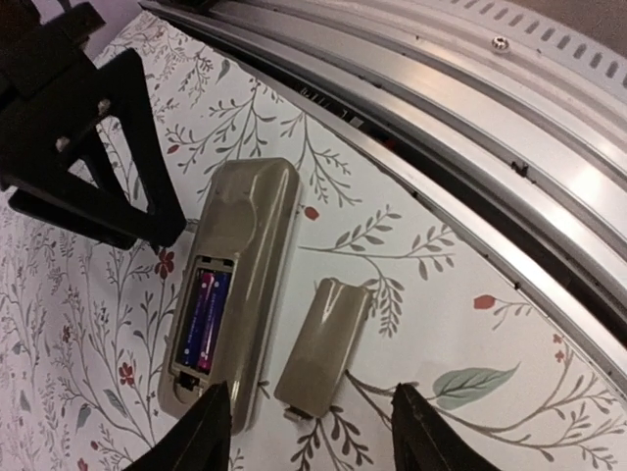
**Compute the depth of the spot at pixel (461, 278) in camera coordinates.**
4.8 inches

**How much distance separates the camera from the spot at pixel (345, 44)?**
7.7 inches

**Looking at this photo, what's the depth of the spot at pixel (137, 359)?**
6.7 inches

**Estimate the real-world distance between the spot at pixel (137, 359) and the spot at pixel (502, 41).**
10.9 inches

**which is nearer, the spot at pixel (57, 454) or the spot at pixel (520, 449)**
The spot at pixel (520, 449)

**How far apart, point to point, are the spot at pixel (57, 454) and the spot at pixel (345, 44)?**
14.8 inches

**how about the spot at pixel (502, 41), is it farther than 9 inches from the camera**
No

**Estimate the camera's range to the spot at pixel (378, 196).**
5.9 inches

